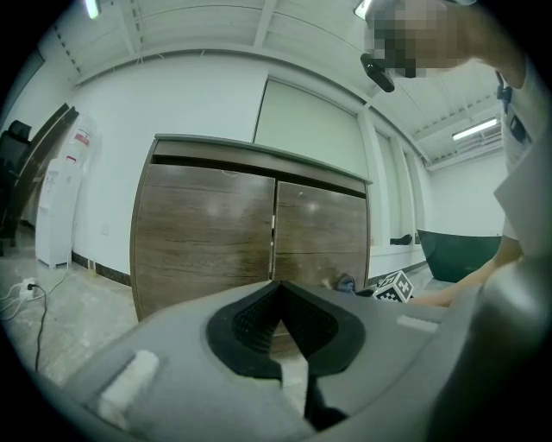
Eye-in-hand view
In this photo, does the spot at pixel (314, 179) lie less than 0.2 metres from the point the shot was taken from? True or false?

False.

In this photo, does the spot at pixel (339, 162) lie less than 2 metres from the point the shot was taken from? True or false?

True.

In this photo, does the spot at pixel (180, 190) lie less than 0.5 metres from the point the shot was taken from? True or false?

True.

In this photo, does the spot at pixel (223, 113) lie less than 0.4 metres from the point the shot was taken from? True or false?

False.

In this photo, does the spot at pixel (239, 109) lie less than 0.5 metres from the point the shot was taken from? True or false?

False.

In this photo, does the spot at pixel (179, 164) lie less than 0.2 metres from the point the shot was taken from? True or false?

False.

